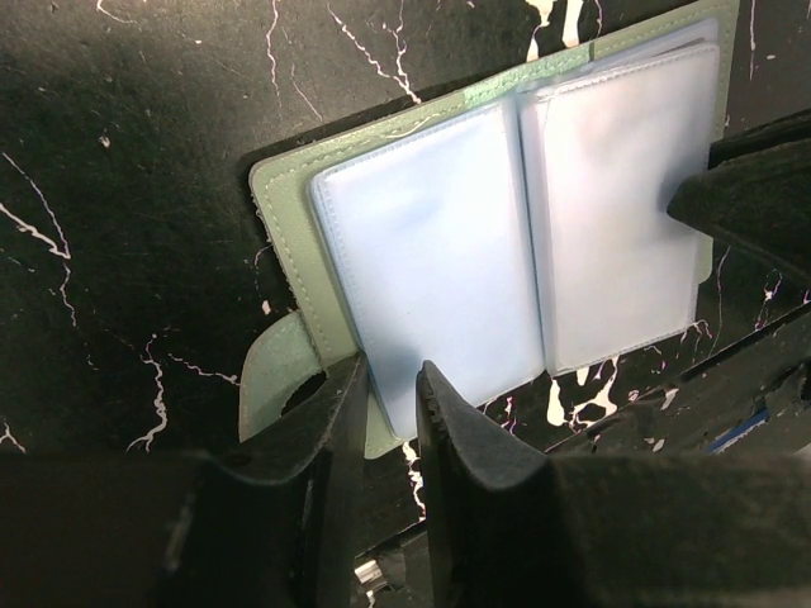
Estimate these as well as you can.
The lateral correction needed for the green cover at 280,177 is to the left.
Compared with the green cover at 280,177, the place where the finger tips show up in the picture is lower.
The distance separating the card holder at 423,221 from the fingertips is 0.05 m.
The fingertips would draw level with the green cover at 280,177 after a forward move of 0.02 m.
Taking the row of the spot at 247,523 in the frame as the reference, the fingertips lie above it.
